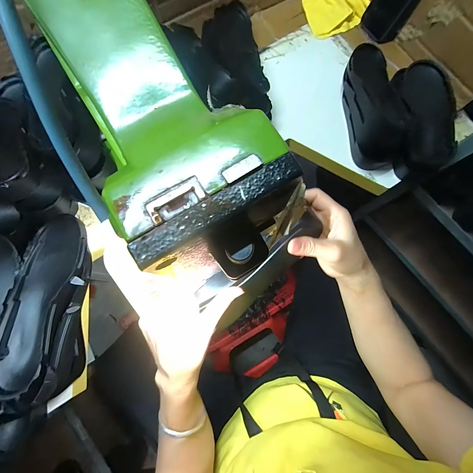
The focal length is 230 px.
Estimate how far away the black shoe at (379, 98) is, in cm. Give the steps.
Edges: (364, 43), (386, 167)
Physical span across the line of sight ≈ 26.0 cm
Span in pixels = √((386 - 364)² + (167 - 43)²) = 126 px
Distance = focal length × physical span / span in pixels = 230 × 26.0 / 126 = 47.5 cm
